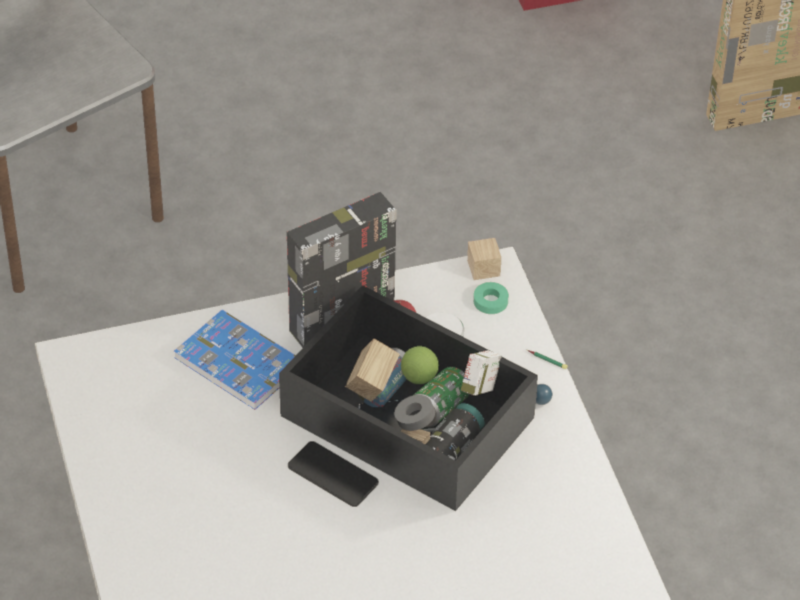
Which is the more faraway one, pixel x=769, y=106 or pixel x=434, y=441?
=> pixel x=769, y=106
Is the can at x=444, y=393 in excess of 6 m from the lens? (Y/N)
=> N
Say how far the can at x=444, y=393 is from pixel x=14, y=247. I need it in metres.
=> 1.50
